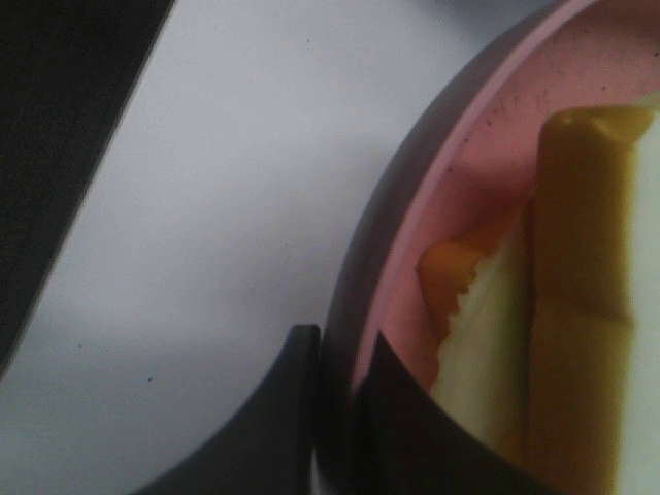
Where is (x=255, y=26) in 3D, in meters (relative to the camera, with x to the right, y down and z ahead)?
(-0.032, -0.088, 0.225)

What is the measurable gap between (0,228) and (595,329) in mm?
188

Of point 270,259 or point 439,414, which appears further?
point 270,259

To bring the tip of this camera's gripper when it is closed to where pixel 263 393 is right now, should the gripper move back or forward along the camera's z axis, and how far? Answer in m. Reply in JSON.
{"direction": "back", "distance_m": 0.034}

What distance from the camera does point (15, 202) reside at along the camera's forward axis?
0.19 metres

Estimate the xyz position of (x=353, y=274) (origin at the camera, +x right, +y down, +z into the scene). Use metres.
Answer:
(0.004, 0.008, 0.090)

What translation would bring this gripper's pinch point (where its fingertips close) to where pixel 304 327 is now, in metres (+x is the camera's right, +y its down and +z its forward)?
(-0.006, -0.009, -0.006)

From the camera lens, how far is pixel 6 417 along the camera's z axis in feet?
0.62

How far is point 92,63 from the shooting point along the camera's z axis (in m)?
0.19

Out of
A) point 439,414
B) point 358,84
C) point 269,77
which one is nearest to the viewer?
point 439,414

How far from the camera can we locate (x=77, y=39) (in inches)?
7.50

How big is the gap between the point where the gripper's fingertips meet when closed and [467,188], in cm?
5.2

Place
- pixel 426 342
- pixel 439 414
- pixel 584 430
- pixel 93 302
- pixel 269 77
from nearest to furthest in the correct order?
pixel 439 414 → pixel 584 430 → pixel 426 342 → pixel 93 302 → pixel 269 77

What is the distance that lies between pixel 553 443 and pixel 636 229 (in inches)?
1.82

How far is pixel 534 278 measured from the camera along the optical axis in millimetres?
115

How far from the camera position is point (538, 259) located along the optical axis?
0.349 ft

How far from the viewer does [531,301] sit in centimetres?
11.6

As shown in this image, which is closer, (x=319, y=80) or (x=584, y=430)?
(x=584, y=430)

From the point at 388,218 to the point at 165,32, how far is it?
161 mm

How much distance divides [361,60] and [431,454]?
8.62 inches

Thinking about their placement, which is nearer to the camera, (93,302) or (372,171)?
(93,302)

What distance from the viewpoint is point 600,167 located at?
0.309 feet

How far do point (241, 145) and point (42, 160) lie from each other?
0.08 m

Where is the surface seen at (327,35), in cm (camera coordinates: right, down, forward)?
(-0.1, -9.1, 24.4)

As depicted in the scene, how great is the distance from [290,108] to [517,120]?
13.5 cm

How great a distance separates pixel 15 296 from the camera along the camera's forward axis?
18.9 centimetres

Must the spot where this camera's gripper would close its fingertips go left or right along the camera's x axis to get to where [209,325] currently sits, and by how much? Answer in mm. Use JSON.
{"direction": "left", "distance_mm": 53}
